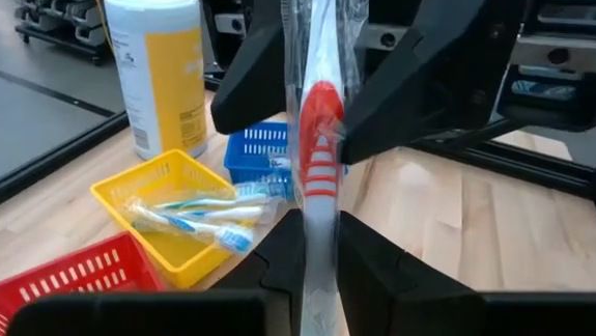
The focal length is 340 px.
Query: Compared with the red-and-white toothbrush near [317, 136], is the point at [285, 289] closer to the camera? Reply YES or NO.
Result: YES
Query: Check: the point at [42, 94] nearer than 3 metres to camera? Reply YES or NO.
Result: YES
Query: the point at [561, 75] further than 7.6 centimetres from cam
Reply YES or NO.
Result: YES
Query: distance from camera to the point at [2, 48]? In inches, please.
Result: The camera is 106.5 inches from the point at [2, 48].
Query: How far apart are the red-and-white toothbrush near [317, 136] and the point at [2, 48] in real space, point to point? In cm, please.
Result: Best guess: 372.6 centimetres.
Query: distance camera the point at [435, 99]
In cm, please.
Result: It's about 11.7 centimetres away.
